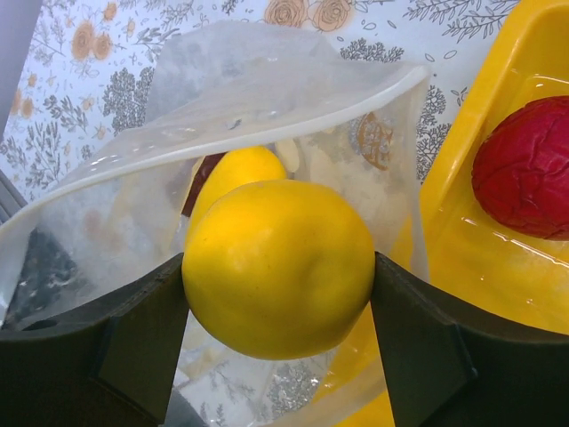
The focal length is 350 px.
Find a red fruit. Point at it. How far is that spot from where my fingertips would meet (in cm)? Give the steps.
Where the fingertips would meet: pixel (281, 262), depth: about 14.9 cm
Red fruit: pixel (520, 169), depth: about 14.5 cm
Forward = object depth - fingertip depth = 14.5 - 14.9 = -0.4 cm
Right of the fingertips: about 10.0 cm
Down from the fingertips: about -3.9 cm
Distance = sqrt(forward^2 + right^2 + down^2) = sqrt((-0.4)^2 + 10.0^2 + (-3.9)^2) = 10.7 cm
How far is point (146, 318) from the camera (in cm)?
8.0
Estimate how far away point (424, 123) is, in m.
0.22
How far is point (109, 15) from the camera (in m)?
0.39
